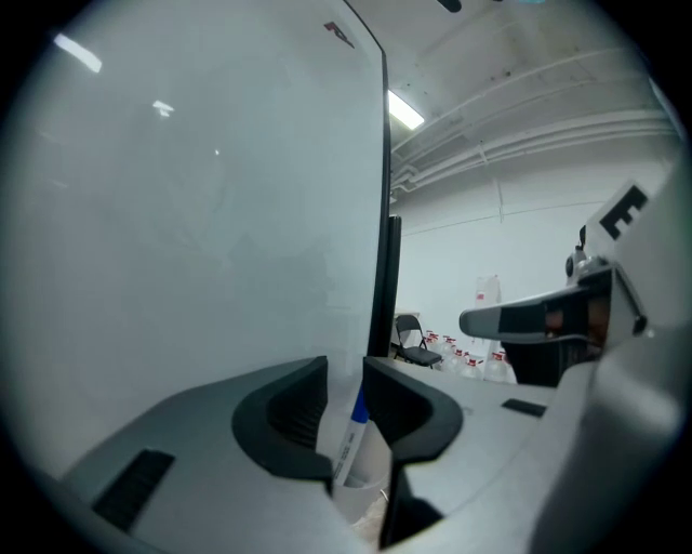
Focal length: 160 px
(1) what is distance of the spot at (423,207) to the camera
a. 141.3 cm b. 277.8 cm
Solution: b
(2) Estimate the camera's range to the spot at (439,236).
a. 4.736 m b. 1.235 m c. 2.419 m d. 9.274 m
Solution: c
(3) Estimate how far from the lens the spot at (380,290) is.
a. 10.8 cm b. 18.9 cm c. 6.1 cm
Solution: b
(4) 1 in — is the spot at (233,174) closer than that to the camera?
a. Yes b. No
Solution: b
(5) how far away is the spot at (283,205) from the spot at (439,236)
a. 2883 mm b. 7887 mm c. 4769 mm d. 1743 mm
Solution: a
